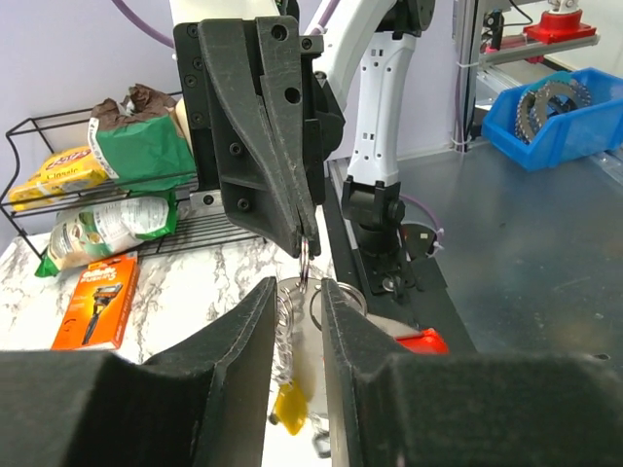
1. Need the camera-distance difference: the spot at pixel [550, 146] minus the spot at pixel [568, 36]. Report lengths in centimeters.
-45.6 centimetres
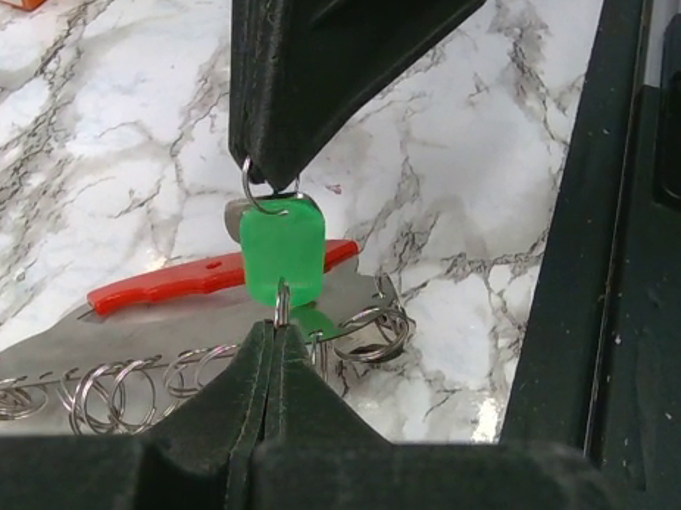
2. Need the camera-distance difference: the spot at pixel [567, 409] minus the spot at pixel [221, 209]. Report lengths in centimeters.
-4.0 centimetres
